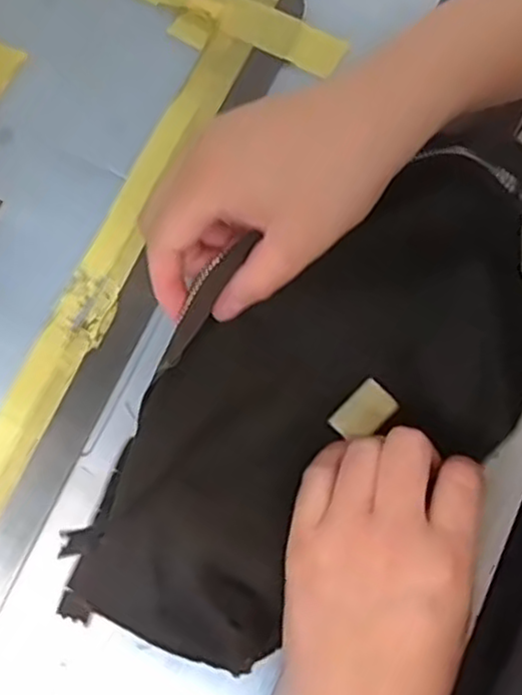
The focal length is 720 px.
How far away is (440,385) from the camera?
1.107ft

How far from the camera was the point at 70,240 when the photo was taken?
35.1 centimetres

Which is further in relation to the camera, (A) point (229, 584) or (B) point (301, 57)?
(B) point (301, 57)

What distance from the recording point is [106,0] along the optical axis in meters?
0.370

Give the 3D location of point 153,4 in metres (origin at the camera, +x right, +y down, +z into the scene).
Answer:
(-0.058, -0.185, 0.372)

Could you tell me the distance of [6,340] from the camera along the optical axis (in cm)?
34.0

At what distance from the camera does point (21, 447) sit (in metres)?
0.329

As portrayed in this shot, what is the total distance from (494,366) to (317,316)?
0.086m

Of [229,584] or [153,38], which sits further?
[153,38]

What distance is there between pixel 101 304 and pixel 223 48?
5.92 inches

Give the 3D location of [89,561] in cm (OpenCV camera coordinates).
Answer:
(-6.9, 8.6, 29.2)

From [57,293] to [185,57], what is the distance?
0.141 metres

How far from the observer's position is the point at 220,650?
0.306 metres

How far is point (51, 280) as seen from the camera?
34.7 centimetres

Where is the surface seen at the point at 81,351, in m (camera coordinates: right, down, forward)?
(-0.086, 0.002, 0.339)

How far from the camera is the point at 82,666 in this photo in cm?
31.7

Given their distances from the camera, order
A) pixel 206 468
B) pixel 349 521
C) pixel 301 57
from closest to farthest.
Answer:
pixel 349 521
pixel 206 468
pixel 301 57

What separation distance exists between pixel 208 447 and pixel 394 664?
0.110 m

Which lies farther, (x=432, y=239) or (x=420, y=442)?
(x=432, y=239)

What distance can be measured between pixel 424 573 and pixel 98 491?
5.74 inches

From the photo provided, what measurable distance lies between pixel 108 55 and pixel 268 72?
84 mm

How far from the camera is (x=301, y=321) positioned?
328mm

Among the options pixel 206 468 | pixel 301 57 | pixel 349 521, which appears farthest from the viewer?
pixel 301 57
